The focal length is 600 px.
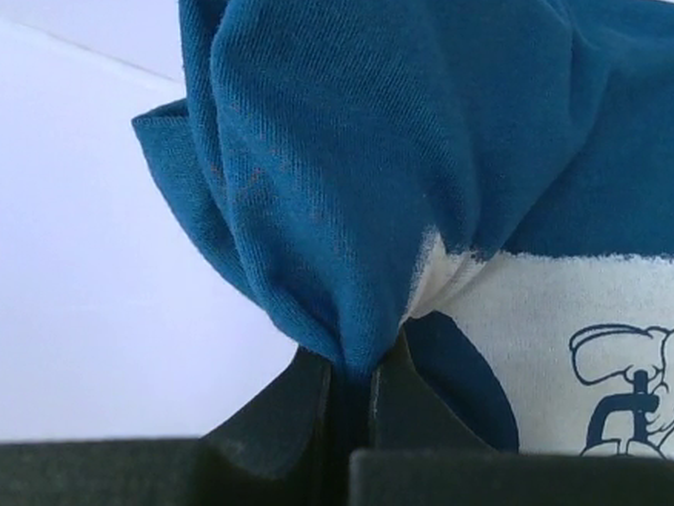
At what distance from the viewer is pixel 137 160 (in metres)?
0.39

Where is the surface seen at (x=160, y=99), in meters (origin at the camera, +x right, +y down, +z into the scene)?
(-0.114, -0.100, 0.403)

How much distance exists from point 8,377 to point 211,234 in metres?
0.27

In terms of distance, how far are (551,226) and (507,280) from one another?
2.2cm

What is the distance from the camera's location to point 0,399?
0.34m

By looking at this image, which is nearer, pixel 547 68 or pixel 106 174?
pixel 547 68

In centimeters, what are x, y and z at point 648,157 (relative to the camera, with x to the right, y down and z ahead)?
(9.5, -2.9, 17.5)

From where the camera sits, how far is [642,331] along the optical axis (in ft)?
0.56

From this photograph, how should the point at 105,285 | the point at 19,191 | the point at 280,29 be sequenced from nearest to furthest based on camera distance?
the point at 280,29
the point at 19,191
the point at 105,285

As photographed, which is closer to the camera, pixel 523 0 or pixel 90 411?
pixel 523 0

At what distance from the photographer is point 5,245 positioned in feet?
1.12

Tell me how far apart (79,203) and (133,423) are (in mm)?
137

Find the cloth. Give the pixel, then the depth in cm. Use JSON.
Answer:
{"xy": [353, 125], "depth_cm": 10.6}

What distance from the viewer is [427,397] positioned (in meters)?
0.09

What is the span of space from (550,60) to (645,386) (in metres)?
0.10

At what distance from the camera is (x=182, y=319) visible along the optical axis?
1.324ft

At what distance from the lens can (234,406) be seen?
0.42m

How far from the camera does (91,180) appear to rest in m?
0.37
